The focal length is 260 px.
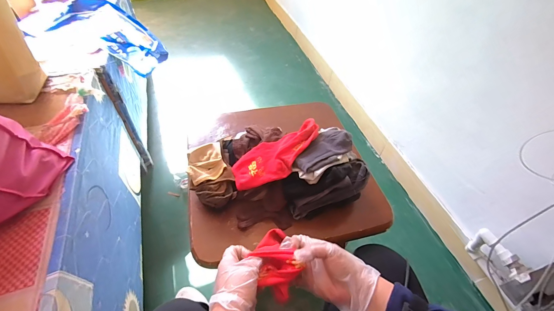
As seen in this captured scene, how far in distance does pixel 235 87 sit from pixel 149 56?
66.4 centimetres

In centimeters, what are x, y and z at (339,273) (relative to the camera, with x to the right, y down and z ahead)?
(9.3, 17.7, 39.6)

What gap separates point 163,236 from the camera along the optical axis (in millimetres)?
996

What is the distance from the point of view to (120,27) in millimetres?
1004

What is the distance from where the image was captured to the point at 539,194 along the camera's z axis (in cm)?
67.4

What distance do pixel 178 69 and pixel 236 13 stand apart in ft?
3.467

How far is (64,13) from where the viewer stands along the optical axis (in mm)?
980

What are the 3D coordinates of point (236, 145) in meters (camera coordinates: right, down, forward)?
(-0.098, -0.024, 0.639)

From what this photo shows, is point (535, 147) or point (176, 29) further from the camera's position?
point (176, 29)

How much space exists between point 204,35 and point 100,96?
1.466 m

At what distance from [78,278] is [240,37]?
6.365 ft

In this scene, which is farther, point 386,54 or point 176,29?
point 176,29

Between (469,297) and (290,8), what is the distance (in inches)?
76.84

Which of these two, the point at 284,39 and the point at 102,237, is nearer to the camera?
the point at 102,237

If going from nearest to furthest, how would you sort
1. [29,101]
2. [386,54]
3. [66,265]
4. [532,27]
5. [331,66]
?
[66,265] < [532,27] < [29,101] < [386,54] < [331,66]

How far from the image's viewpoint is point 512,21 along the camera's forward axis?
2.064ft

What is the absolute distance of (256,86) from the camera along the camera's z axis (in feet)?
5.518

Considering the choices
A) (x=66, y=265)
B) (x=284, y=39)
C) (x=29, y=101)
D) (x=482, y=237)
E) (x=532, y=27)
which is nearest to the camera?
(x=66, y=265)

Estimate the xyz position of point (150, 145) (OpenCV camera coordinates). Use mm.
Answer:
(-590, -49, 1231)

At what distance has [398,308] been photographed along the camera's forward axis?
1.167ft

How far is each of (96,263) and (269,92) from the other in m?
1.297

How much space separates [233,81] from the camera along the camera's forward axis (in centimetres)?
167.1

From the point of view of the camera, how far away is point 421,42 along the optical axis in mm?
978
